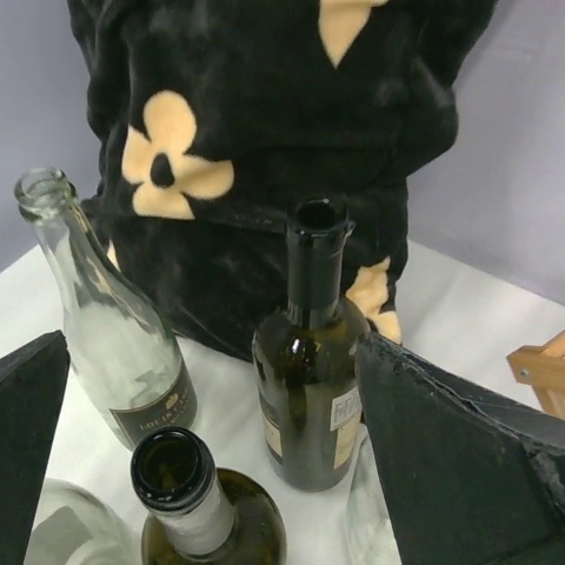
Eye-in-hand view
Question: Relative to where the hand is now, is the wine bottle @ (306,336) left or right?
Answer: right

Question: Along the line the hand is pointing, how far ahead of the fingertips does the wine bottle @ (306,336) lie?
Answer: 7.9 centimeters

